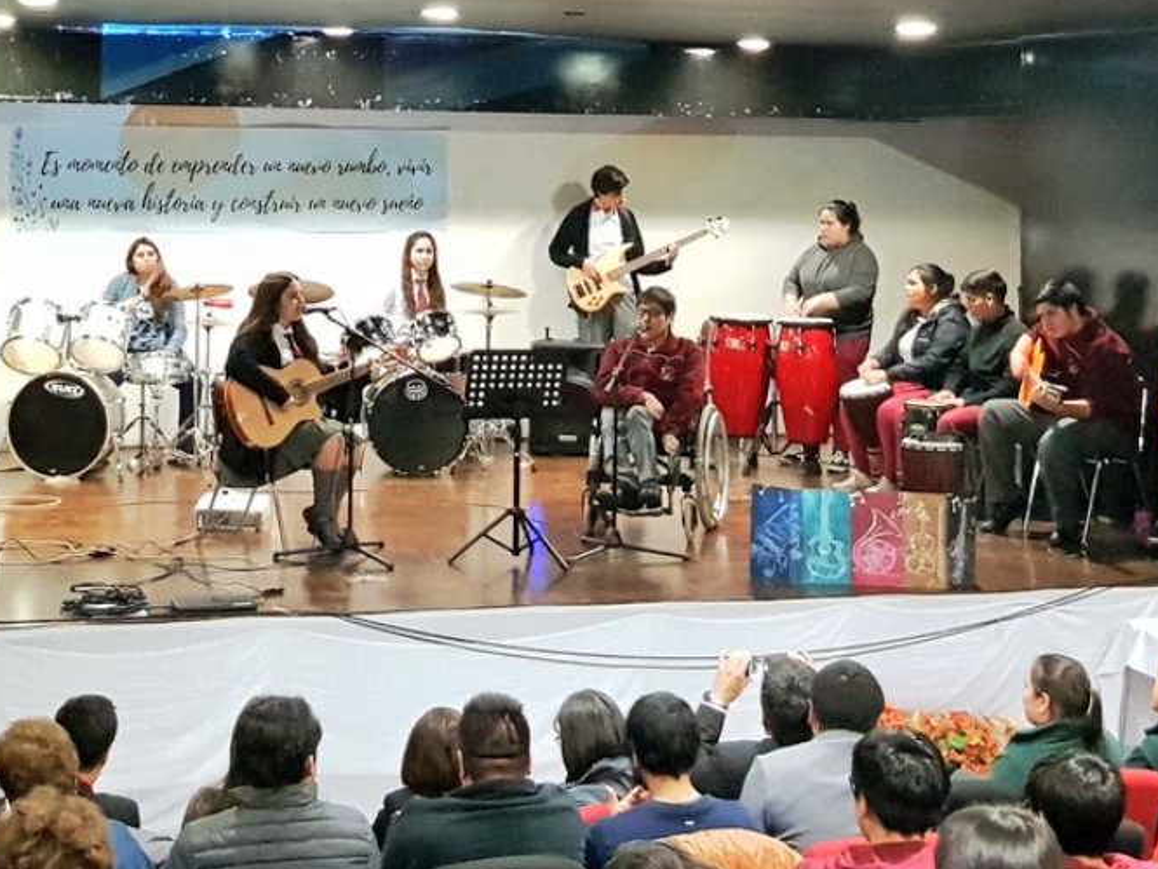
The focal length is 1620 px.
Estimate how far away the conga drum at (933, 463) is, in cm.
713.3
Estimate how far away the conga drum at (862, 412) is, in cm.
840.6
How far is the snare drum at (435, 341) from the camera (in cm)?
910.9
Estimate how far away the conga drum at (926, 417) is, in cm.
759.8
